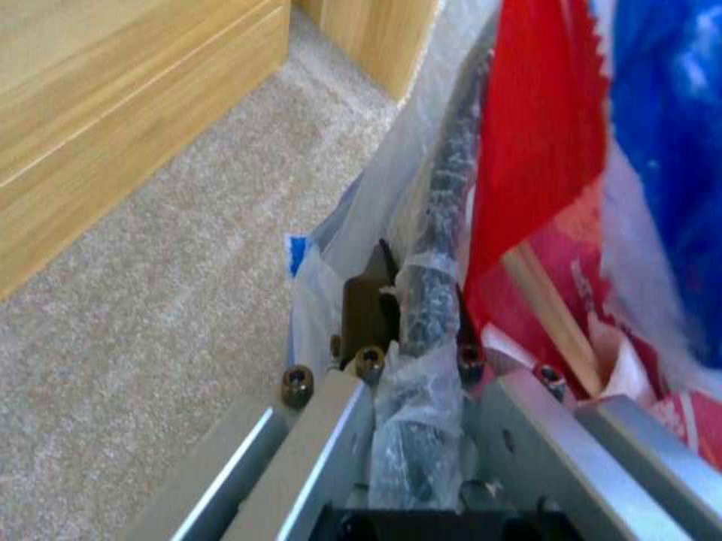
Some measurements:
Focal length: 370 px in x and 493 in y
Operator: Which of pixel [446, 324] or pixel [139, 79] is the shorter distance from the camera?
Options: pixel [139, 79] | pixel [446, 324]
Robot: pixel [446, 324]
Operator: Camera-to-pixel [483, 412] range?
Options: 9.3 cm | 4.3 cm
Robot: 9.3 cm
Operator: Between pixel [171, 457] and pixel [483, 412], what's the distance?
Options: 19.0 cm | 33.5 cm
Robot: 33.5 cm
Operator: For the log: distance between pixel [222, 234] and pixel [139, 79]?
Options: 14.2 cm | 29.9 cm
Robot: 14.2 cm
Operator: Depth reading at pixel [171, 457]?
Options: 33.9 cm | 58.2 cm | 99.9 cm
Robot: 33.9 cm
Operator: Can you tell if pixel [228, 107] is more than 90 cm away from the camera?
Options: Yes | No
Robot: No
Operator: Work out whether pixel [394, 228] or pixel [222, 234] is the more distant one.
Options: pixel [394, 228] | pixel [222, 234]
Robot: pixel [222, 234]
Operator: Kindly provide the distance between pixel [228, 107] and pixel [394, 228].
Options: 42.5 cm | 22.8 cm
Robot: 42.5 cm
